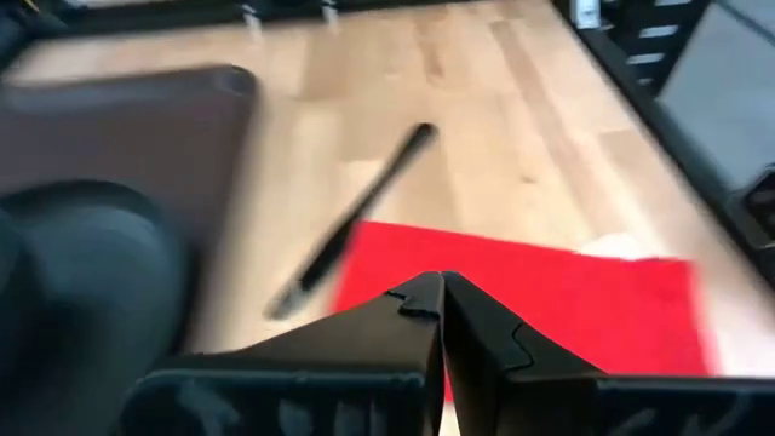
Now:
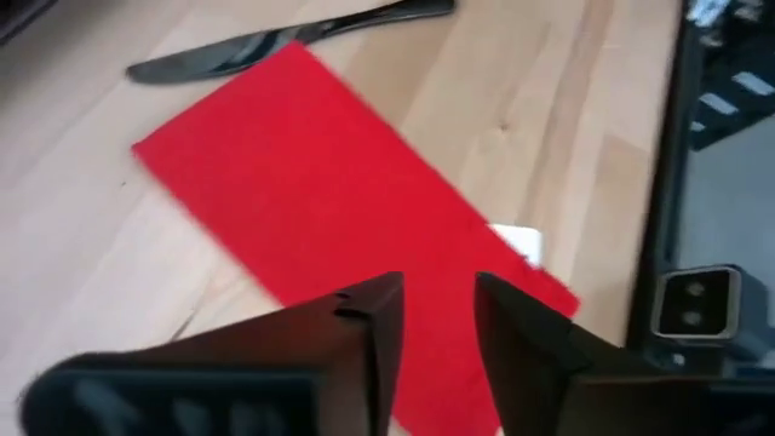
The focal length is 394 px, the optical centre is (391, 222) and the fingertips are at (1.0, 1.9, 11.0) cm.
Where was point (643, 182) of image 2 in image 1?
[649, 147]
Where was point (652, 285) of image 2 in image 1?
[725, 212]
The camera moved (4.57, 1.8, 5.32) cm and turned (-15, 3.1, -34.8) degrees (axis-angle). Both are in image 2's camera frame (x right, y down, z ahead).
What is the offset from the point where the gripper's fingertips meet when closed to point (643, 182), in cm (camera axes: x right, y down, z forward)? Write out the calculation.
Same point in image 1: (649, 147)
Lens distortion: small, but the point shifts too little to triangulate reliably
Depth by eye: about 29.9 cm
Right of the camera: about 19.4 cm
Down from the camera: about -3.1 cm
Offset = (right, down, depth) - fingertips = (19.4, -3.1, 29.9) - (1.0, 1.9, 11.0) = (18.4, -5.0, 18.9) cm
Is that point where the fingertips would close? no
